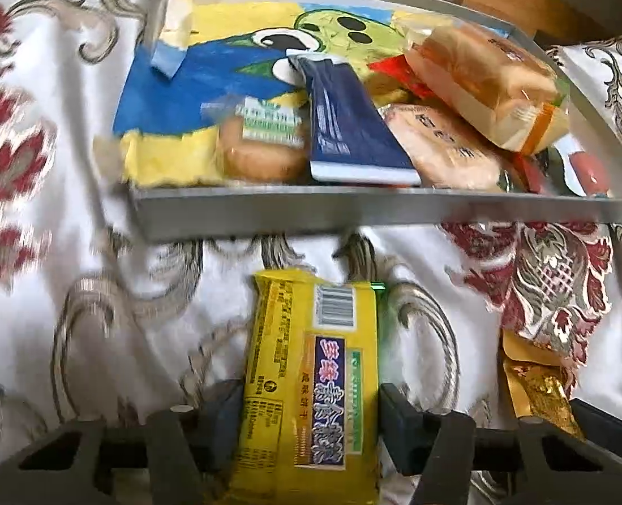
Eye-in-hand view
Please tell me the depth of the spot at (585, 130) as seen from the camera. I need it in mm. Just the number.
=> 308
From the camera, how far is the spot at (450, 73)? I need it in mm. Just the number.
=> 227
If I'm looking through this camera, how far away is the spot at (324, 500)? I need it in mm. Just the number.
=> 113
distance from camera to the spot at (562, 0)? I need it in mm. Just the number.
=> 395
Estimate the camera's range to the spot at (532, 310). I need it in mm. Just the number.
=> 216
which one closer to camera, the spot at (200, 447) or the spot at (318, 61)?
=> spot at (200, 447)
